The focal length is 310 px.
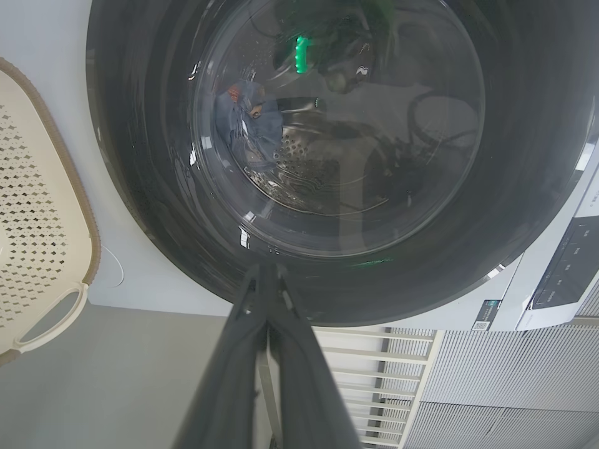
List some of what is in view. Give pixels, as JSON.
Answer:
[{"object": "drum", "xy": [307, 161]}]

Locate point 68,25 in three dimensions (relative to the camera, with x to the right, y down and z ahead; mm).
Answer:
(-231, -201, 275)

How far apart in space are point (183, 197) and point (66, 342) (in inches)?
15.20

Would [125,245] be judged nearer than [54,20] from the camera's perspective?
No

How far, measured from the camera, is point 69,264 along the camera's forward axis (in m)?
0.387

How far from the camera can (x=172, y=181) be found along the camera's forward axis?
0.332 m

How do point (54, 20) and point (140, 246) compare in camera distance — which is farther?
point (140, 246)

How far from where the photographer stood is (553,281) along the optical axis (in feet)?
1.271

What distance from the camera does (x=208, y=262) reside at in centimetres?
37.8

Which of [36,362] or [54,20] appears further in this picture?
[36,362]

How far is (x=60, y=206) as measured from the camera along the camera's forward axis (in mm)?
376

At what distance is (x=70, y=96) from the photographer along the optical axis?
1.034ft

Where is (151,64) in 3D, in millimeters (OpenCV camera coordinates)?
(-137, -148, 266)

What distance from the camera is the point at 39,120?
1.049 feet

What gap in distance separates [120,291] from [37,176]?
0.223m

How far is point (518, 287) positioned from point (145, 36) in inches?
19.22

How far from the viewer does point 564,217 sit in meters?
0.337

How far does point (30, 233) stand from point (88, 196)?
3.89 inches
